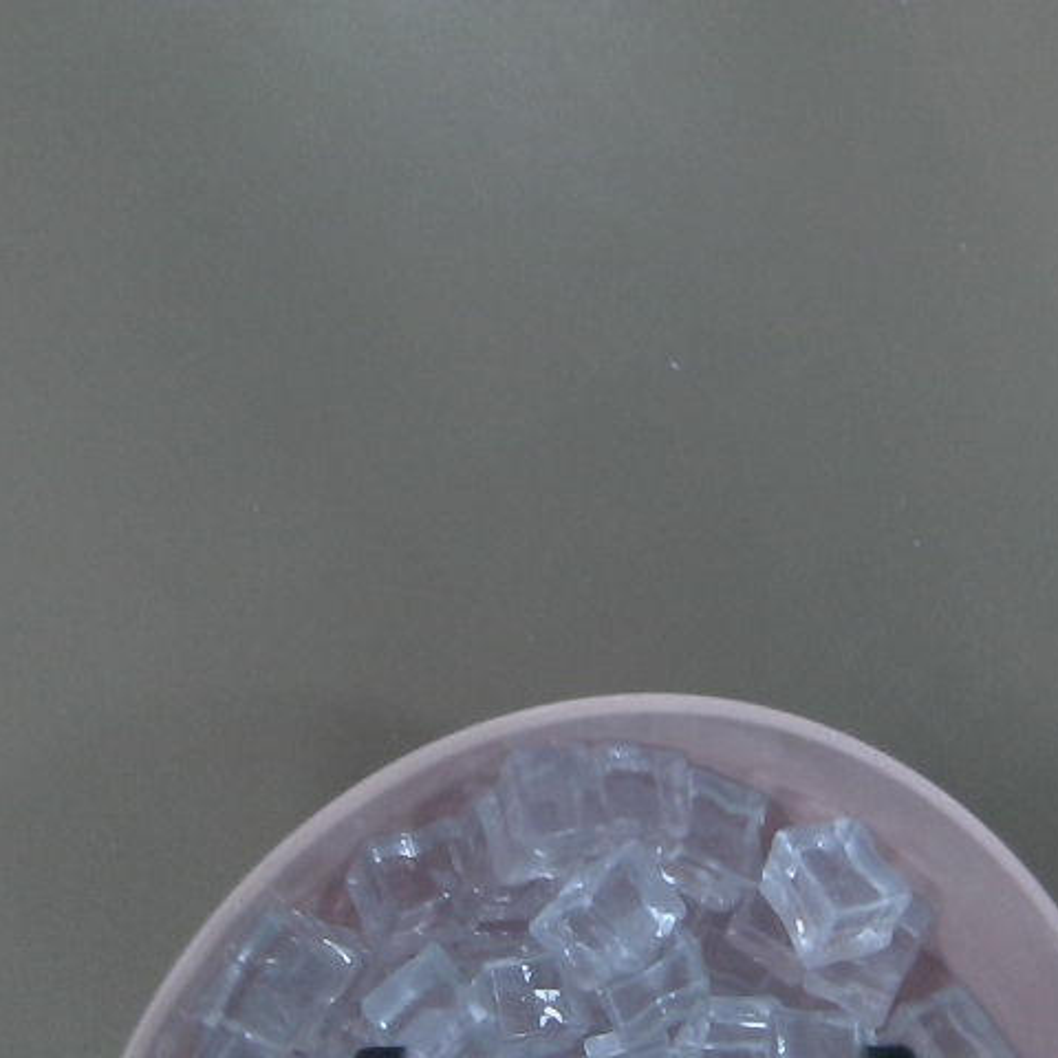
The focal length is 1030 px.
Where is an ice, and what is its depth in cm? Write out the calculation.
Position in the image: (836, 893)
Edge pixels: (798, 828), (871, 951)
Apparent span = √((871 - 798)² + (951 - 828)²) = 143 px
Real span ≈ 3.0 cm
Depth = focal length × real span / apparent span = 1030 × 3.0 / 143 = 21.6 cm
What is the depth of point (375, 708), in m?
0.281
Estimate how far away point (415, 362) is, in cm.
30.1
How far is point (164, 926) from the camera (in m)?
0.263
